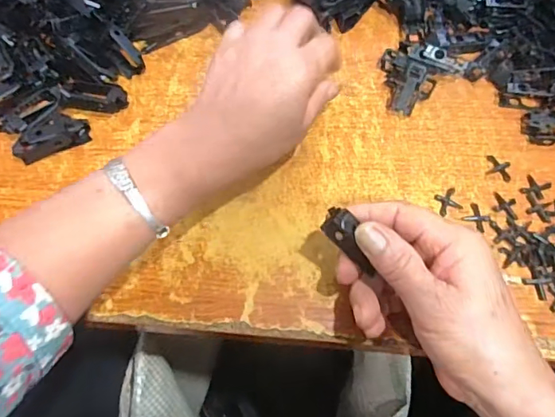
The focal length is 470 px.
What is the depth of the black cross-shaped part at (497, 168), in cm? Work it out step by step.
Edge pixels: (487, 155), (509, 181)
True size ≈ 2.6 cm
Size in the image = √((509 - 487)² + (181 - 155)²) = 34 px
Distance = focal length × true size / size in the image = 470 × 2.6 / 34 = 35.9 cm
